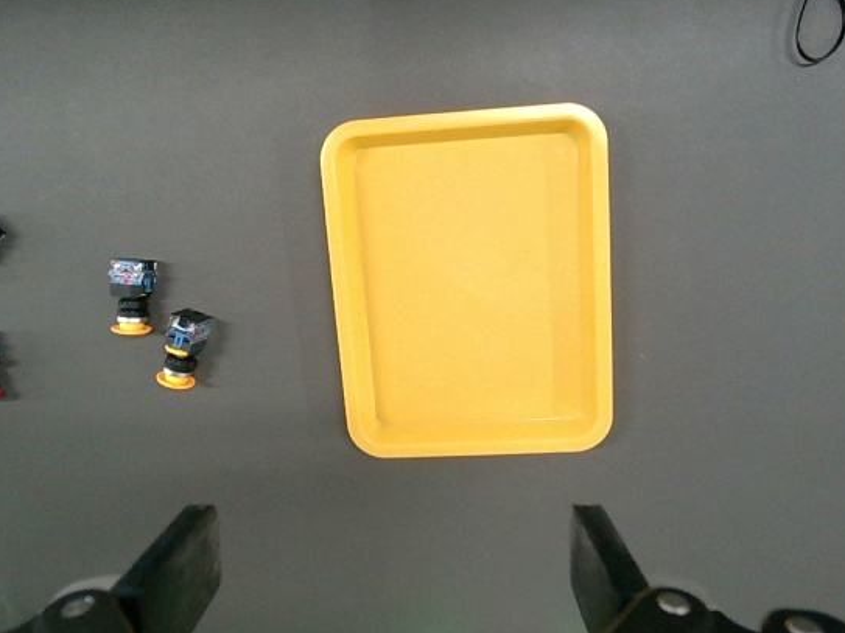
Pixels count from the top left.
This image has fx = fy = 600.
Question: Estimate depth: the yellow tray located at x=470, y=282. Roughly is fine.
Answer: Its depth is about 60 cm.

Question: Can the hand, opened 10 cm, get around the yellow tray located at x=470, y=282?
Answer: no

